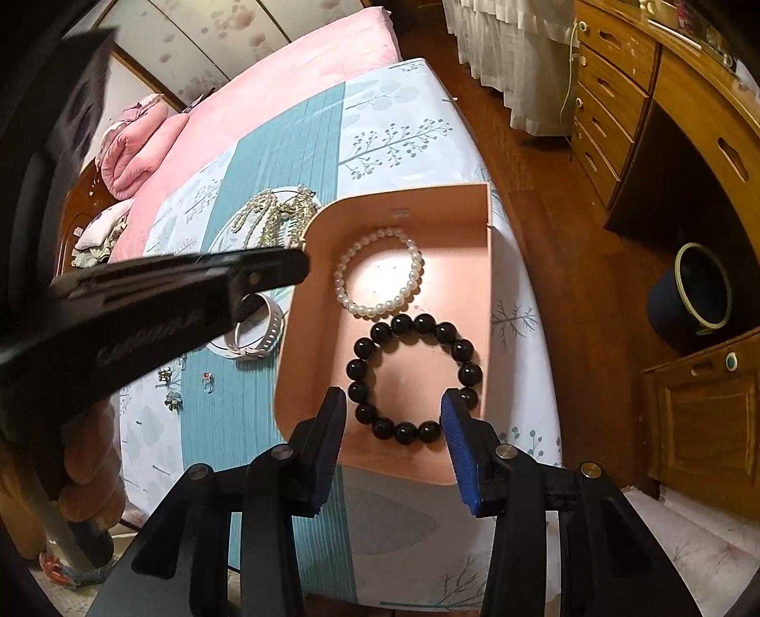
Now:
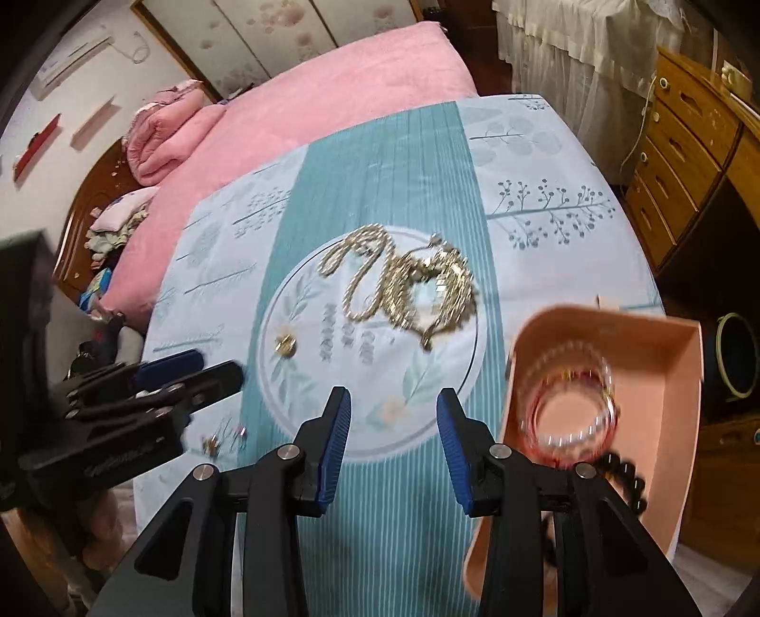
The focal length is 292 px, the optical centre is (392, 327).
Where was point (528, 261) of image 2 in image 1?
[361, 185]
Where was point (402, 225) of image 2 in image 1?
[284, 185]
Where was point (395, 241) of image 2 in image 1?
[278, 197]
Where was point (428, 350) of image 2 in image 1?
hidden
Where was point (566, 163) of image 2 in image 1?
[417, 106]
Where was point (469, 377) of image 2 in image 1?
hidden
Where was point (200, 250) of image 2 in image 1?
[163, 238]
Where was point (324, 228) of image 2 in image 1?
[238, 200]
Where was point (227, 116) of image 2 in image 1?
[190, 123]
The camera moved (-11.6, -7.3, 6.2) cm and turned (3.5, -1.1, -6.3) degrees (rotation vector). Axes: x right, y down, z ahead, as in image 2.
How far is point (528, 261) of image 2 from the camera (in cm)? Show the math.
In image 1: (361, 185)
Lens distortion: too large to triangulate
Depth ≈ 20.5 cm
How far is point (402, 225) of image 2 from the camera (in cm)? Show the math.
In image 1: (284, 185)
Lens distortion: too large to triangulate
Depth ≈ 25.6 cm
